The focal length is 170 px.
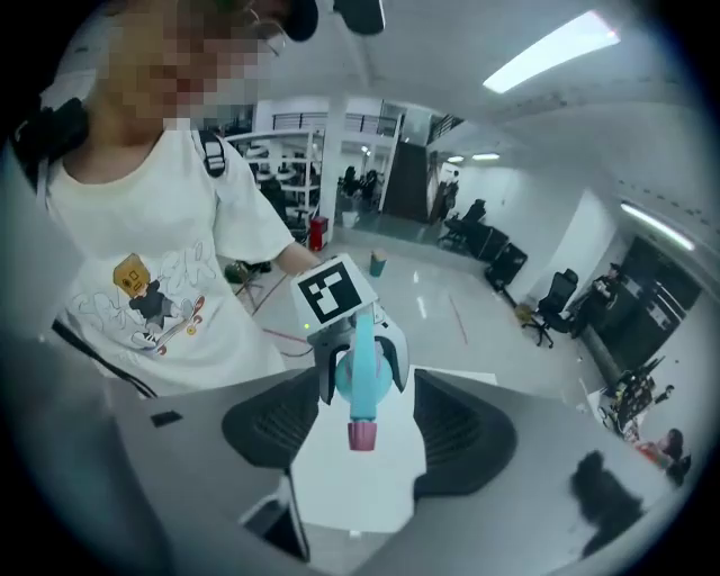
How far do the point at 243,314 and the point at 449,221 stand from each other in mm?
4381

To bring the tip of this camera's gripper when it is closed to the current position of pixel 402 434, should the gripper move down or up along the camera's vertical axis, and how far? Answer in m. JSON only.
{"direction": "down", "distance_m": 0.438}

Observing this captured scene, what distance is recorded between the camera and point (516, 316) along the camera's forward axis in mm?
2364

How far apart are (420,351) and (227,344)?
66.85 inches

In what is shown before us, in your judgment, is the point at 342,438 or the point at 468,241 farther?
the point at 468,241

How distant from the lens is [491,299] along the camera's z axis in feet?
8.597

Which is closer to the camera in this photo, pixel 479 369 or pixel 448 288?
pixel 479 369

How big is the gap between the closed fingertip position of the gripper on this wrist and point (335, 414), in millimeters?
537

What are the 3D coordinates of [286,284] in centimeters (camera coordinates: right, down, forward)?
(-102.4, -6.3, 209.6)

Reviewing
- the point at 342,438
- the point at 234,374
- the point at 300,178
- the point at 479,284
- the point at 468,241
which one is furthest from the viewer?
the point at 468,241

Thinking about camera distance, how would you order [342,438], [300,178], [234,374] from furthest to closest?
[300,178]
[342,438]
[234,374]

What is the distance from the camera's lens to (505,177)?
8.842 ft

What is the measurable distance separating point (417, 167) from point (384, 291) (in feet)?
11.688

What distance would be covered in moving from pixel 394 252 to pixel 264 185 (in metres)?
2.631

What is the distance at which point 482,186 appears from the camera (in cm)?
347.3

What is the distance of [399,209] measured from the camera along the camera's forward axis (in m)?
4.228

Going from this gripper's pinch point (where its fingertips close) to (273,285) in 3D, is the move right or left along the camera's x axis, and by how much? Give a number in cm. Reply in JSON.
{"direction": "left", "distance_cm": 116.5}

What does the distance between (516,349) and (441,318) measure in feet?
4.017

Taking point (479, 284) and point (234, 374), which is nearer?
point (234, 374)

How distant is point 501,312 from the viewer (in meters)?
2.388

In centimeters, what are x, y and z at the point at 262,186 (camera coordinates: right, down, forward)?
(-165.2, -166.5, 225.7)

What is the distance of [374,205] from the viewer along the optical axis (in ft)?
13.990

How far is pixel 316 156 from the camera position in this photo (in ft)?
7.939

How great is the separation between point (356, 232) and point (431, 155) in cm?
294.1

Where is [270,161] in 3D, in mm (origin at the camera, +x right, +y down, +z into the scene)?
(-1618, -2192, 2287)

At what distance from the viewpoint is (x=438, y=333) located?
1.868 m

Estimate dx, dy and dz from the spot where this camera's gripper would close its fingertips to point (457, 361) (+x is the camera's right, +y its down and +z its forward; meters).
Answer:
(0.985, 0.718, 1.482)
